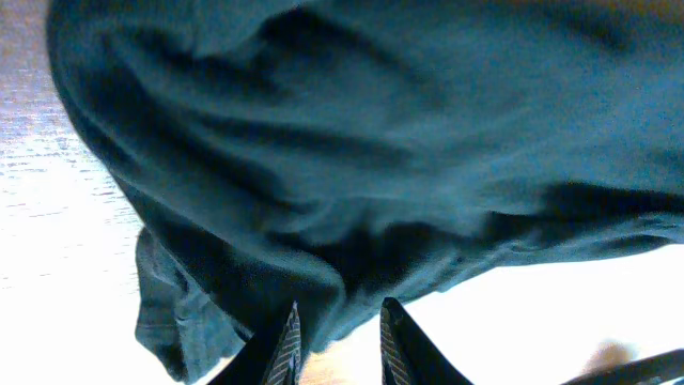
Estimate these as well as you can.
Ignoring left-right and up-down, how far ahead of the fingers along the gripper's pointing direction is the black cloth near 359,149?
46 mm.
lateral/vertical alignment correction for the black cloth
Right by 7 mm; up by 32 mm.
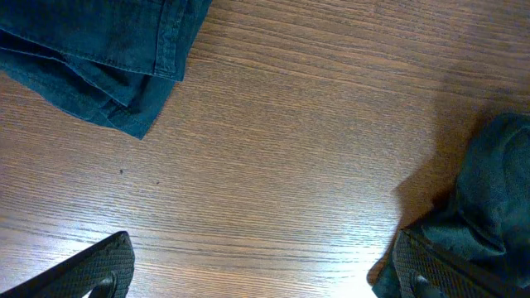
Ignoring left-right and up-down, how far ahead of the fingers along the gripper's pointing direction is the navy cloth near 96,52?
99 mm.
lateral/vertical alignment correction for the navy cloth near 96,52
Left by 101 mm; up by 54 mm.
